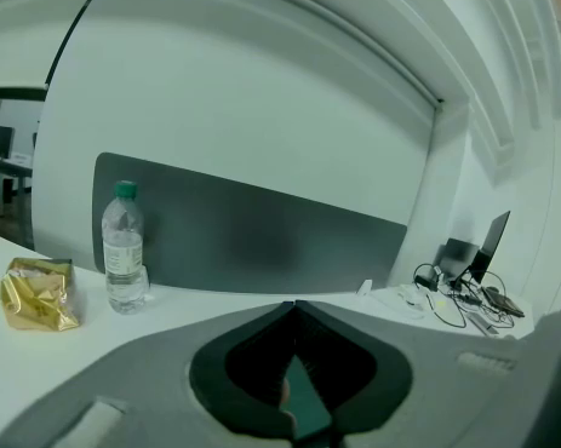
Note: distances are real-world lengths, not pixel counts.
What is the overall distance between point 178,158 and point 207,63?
1.070 feet

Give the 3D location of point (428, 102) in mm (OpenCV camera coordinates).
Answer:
(871, -725, 750)

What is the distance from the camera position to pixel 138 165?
0.888ft

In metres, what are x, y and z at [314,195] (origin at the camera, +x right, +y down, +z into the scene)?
(0.133, -0.112, 0.702)

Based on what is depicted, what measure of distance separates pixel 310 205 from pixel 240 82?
1.580ft

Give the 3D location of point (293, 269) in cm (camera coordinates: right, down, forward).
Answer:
(3.1, 11.1, 43.8)

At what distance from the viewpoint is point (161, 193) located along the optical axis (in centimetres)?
29.8

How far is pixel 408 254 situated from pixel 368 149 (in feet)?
2.164

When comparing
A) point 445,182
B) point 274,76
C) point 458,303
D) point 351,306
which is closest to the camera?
point 351,306

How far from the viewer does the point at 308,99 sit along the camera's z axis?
580mm

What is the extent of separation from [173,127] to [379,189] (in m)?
0.879

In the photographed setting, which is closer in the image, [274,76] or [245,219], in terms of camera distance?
[245,219]

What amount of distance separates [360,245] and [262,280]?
0.925ft

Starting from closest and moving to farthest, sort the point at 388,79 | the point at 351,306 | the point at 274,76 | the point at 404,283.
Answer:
the point at 351,306
the point at 274,76
the point at 388,79
the point at 404,283

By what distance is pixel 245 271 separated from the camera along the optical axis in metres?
0.401

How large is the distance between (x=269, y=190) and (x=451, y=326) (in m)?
0.711

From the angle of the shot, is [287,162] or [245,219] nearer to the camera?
[245,219]

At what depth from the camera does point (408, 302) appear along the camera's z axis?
54.3cm

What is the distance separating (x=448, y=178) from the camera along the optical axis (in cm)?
73.5

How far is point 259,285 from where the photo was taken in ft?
1.394

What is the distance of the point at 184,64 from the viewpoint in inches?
17.07

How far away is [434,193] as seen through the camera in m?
0.807

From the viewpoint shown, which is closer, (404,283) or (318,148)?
(318,148)
